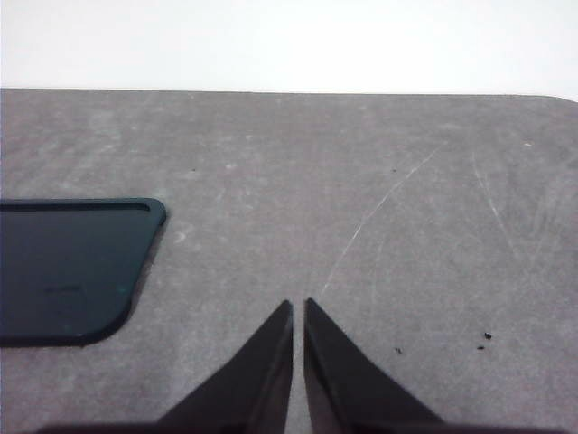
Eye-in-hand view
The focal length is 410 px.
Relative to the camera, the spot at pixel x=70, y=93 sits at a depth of 65.5 centimetres.
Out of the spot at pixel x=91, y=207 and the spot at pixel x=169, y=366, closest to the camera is the spot at pixel x=169, y=366.
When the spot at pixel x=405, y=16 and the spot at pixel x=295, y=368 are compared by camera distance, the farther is the spot at pixel x=405, y=16.
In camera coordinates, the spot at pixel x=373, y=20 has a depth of 63.2 centimetres.
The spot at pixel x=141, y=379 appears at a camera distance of 23.3 centimetres.
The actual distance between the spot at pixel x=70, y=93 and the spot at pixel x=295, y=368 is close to 61.9 centimetres.
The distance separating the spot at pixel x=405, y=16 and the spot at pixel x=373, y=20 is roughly 5.0 centimetres.
